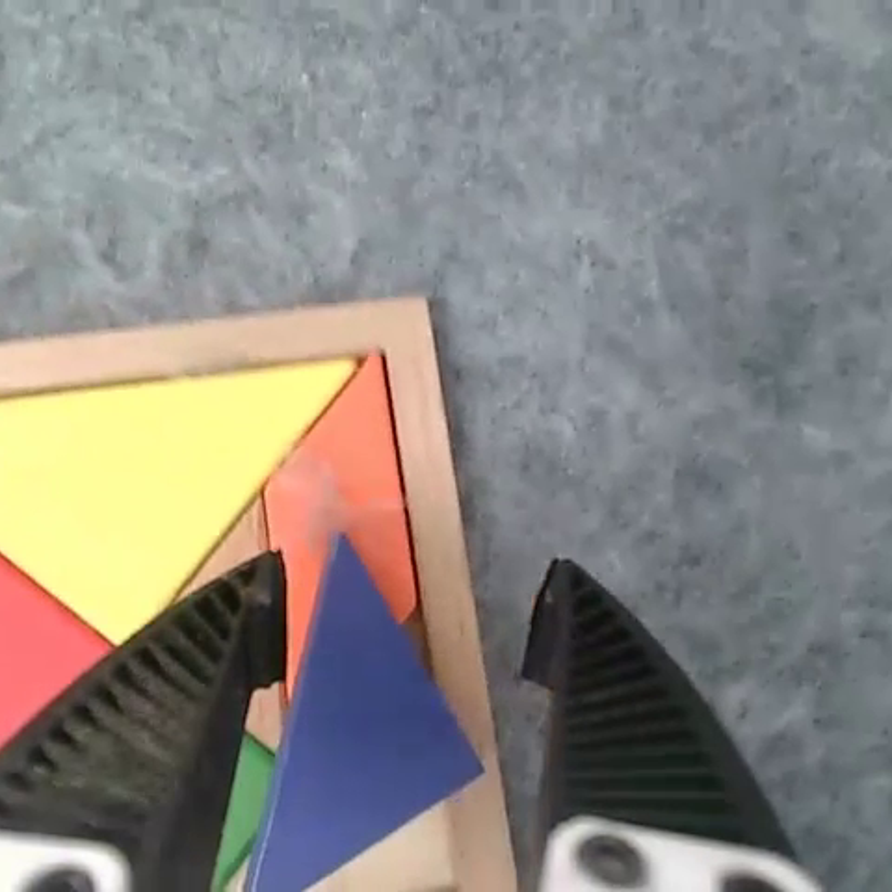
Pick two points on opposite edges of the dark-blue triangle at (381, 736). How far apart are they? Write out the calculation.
True size ≈ 3.3 cm
Endpoints: (291, 713), (478, 761)
Size in the image = √((478 − 291)² + (761 − 713)²) = 193 px
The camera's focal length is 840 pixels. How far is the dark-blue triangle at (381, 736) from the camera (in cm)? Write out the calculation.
Depth = focal length × true size ÷ size in the image = 840 × 3.3 ÷ 193 = 14.4 cm
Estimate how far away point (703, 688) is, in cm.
16.0
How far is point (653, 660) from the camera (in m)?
0.103
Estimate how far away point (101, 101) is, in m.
0.185
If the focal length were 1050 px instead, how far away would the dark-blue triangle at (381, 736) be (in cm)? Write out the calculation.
Depth = focal length × true size ÷ size in the image = 1050 × 3.3 ÷ 193 = 18.0 cm
